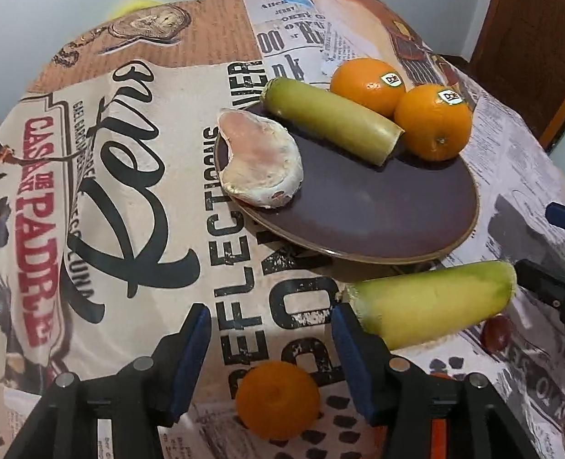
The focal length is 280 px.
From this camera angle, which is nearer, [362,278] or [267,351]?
[267,351]

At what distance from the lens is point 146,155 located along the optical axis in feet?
0.666

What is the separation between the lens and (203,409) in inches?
4.55

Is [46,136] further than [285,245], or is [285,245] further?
[46,136]

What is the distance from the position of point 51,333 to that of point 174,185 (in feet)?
0.434

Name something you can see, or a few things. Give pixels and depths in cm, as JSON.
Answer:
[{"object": "plate", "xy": [363, 217], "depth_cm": 17.0}, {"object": "small orange", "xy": [278, 400], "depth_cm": 9.8}]

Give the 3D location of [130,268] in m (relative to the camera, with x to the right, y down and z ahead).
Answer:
(-0.090, 0.023, 0.149)

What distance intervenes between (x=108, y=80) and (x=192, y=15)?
195mm

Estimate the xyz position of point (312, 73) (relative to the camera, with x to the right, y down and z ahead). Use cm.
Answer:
(3.3, -16.9, 27.1)

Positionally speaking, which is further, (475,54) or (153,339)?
(475,54)

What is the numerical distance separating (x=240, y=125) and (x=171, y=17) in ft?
1.063

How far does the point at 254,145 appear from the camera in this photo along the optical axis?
167 millimetres

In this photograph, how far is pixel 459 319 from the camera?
0.117 m

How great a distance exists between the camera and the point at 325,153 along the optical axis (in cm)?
20.1

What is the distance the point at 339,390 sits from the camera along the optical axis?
0.395ft

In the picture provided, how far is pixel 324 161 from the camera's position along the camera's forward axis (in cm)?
19.7

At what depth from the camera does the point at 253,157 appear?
0.156 m
